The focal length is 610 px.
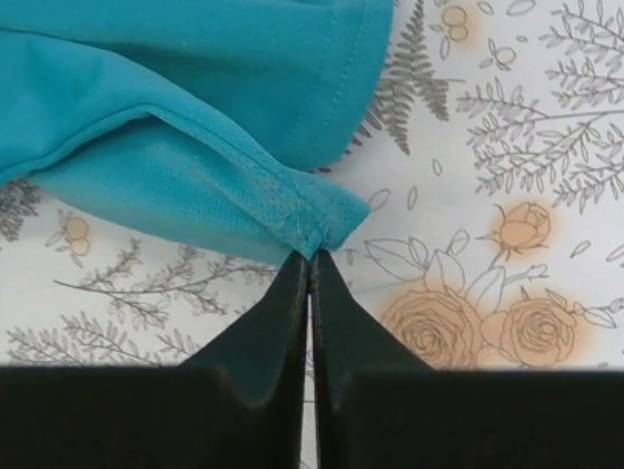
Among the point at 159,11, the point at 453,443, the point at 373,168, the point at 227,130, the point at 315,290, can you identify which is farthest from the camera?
the point at 373,168

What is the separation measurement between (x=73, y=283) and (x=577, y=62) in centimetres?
22.1

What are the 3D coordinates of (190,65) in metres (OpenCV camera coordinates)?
(-0.045, -0.062, 0.219)

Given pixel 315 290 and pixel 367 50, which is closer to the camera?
pixel 315 290

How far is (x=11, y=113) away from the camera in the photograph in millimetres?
223

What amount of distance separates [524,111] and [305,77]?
0.271ft

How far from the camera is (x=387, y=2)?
0.693 ft

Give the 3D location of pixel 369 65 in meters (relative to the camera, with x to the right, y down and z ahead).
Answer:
(0.021, -0.061, 0.214)

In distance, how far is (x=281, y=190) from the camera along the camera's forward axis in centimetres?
18.4

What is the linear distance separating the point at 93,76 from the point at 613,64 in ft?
0.61

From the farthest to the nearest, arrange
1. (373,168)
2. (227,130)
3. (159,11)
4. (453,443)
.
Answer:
1. (373,168)
2. (159,11)
3. (227,130)
4. (453,443)

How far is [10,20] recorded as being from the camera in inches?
8.53

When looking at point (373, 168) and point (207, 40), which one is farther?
point (373, 168)

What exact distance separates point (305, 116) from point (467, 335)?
0.339 feet

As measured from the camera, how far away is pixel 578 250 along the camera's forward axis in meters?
0.22

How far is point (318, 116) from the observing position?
0.22 m

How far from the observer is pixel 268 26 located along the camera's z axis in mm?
206

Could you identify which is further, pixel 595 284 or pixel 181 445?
pixel 595 284

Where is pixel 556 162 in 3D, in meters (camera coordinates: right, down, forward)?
(0.091, -0.027, 0.222)

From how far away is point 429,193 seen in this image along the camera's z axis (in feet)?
0.76

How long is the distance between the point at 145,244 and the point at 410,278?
0.11m

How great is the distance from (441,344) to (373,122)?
0.09m

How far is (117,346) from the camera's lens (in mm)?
260
